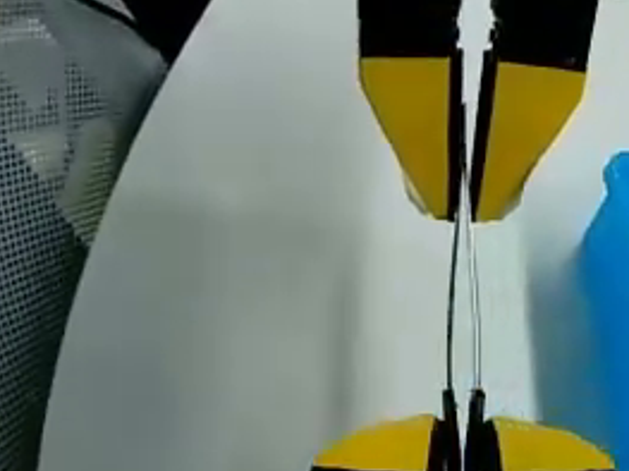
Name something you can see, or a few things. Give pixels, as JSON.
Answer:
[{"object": "tweezers", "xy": [462, 302]}]

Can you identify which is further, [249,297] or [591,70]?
[591,70]

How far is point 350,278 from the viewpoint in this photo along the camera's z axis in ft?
0.69

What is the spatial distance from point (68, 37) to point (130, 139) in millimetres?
73

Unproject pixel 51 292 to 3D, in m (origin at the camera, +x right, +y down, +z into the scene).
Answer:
(-0.159, 0.036, 0.271)

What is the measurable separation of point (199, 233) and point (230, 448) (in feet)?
0.31

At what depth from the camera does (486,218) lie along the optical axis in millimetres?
127

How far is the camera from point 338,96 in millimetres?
265

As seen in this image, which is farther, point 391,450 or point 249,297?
point 249,297

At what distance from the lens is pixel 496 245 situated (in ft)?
0.69

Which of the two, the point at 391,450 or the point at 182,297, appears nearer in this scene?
the point at 391,450

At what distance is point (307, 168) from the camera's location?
24.1 cm

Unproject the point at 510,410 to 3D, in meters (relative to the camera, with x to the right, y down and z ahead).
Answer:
(0.070, 0.068, 0.172)

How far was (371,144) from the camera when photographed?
0.25 m

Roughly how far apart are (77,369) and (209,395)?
62 mm

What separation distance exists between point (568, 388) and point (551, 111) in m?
0.12

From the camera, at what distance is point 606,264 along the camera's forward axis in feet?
0.56

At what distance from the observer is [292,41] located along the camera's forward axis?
0.29 meters
